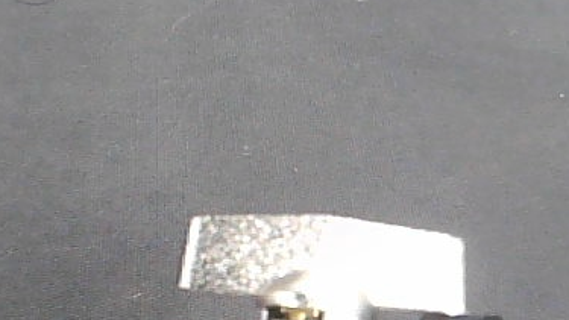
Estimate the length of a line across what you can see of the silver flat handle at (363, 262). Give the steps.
Real span ≈ 5.0 cm
Endpoints: (185, 245), (463, 272)
Span in the image = sqrt((463 - 185)^2 + (272 - 245)^2) = 279 px
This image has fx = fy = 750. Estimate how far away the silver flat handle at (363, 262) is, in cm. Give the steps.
Depth = focal length * real span / span in the image = 750 * 5.0 / 279 = 13.4 cm
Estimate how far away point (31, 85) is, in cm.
55.9
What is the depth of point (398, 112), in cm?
54.4
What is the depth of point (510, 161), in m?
0.52
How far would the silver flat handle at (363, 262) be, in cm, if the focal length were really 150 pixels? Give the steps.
Depth = focal length * real span / span in the image = 150 * 5.0 / 279 = 2.7 cm
